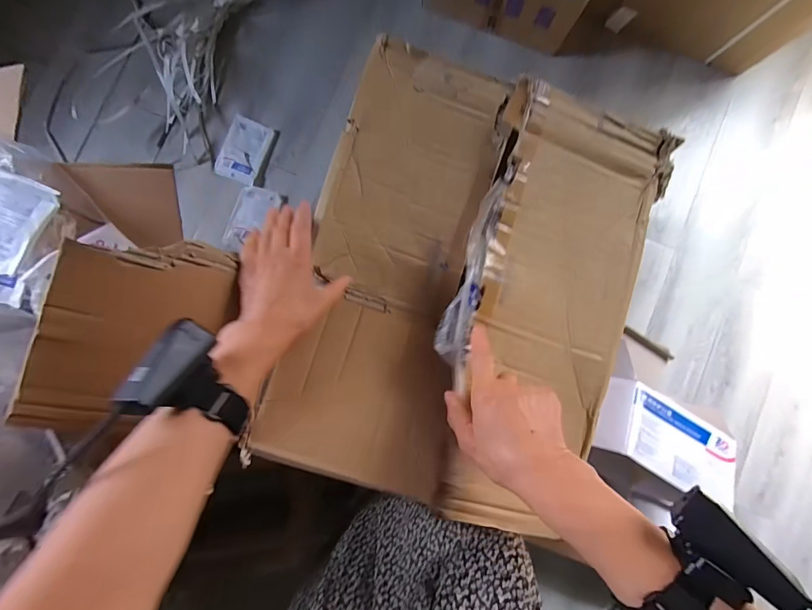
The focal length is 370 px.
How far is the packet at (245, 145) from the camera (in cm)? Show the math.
Edge pixels: (257, 122), (233, 180)
True size ≈ 18.9 cm
Apparent size = √((257 − 233)² + (180 − 122)²) = 63 px
Depth = focal length × true size ÷ apparent size = 370 × 18.9 ÷ 63 = 111.0 cm
